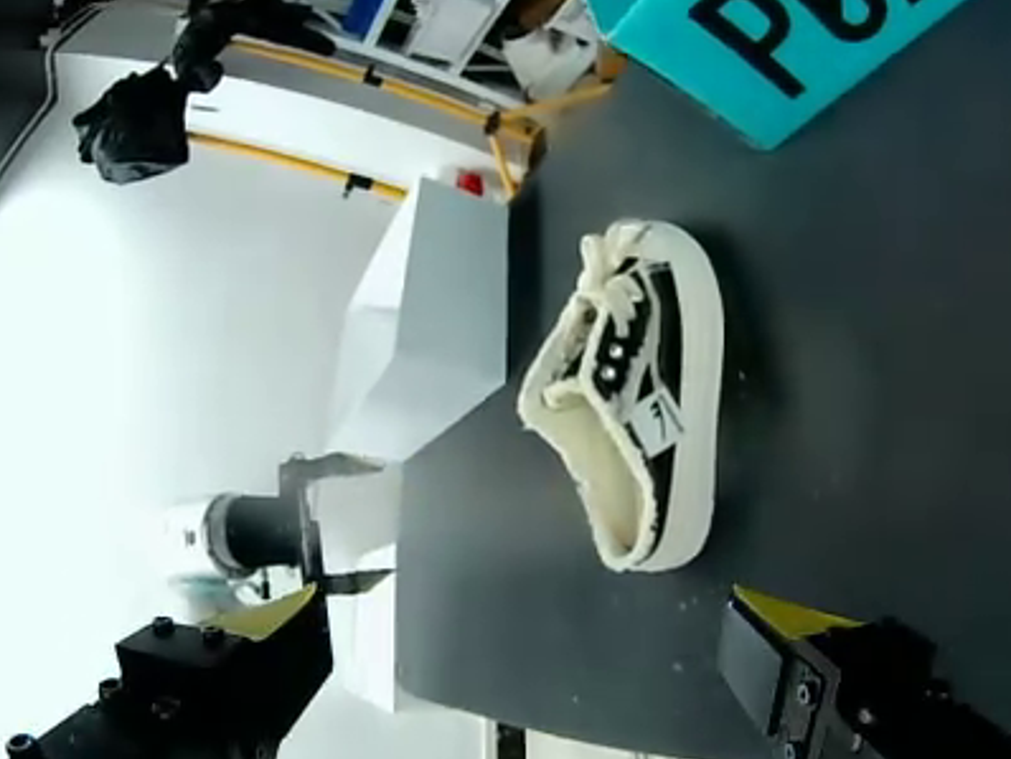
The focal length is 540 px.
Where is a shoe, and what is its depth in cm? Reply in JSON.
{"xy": [633, 392], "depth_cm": 32.9}
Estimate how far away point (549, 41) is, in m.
2.096
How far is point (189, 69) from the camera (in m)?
1.427
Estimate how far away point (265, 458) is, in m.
1.593
